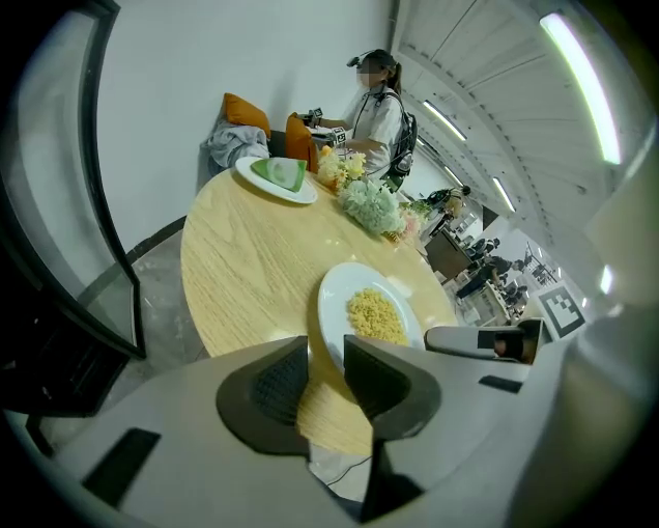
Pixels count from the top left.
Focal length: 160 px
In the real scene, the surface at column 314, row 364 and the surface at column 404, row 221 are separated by 33.9 cm, point to point.
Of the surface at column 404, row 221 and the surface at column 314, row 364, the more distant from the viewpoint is the surface at column 404, row 221.
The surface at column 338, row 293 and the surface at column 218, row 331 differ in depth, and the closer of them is the surface at column 218, row 331.
